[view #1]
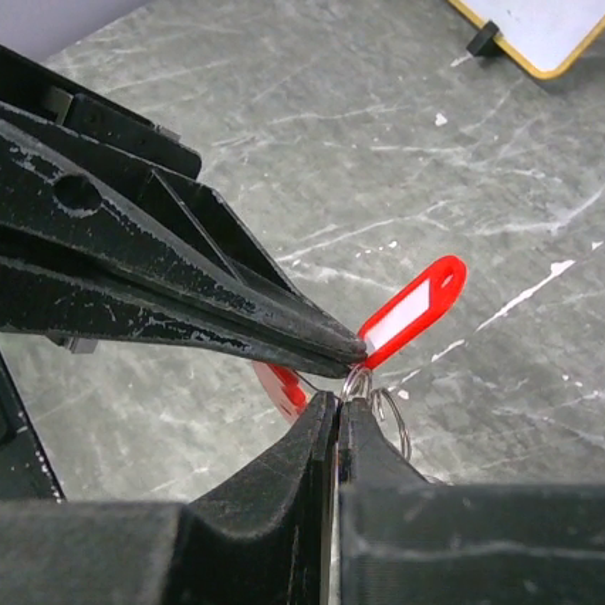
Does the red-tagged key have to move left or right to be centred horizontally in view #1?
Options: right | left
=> left
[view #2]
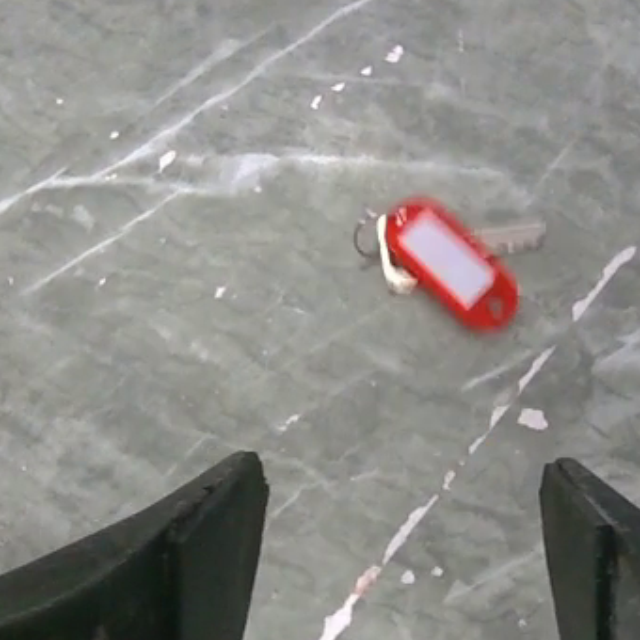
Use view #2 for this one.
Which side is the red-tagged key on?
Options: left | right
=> right
